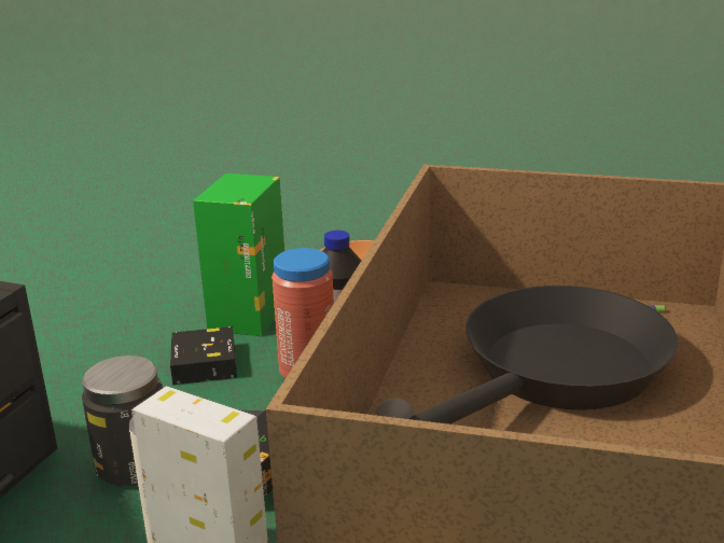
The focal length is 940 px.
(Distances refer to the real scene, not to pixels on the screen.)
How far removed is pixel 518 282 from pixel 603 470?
0.619 meters

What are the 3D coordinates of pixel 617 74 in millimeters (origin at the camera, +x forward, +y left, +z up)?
(2396, -660, 507)

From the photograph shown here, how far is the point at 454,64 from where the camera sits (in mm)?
2549

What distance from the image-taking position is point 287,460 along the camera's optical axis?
73.6 centimetres

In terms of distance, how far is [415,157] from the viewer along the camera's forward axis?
1.815 meters

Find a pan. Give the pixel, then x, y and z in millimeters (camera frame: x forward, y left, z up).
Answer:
(561, 350), at (1110, -238, -94)

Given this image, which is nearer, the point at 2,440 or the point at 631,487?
the point at 631,487

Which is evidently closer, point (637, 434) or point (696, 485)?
point (696, 485)

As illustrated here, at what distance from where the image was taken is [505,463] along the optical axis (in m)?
0.685

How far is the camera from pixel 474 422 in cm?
98.7

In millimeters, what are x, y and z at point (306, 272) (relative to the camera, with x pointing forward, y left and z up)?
(1012, 60, -1)

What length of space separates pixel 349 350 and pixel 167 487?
24.9 cm

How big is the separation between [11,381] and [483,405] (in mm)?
450

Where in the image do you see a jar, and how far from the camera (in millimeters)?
(300, 301), 1022 millimeters

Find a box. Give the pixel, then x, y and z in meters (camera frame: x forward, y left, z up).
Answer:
[203, 356], at (1.086, 0.183, -0.097)

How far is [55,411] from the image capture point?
3.414 feet

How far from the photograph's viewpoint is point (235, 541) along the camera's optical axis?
27.89 inches

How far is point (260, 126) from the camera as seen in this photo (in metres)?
2.038

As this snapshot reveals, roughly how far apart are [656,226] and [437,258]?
29.3 centimetres

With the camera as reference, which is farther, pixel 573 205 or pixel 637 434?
pixel 573 205
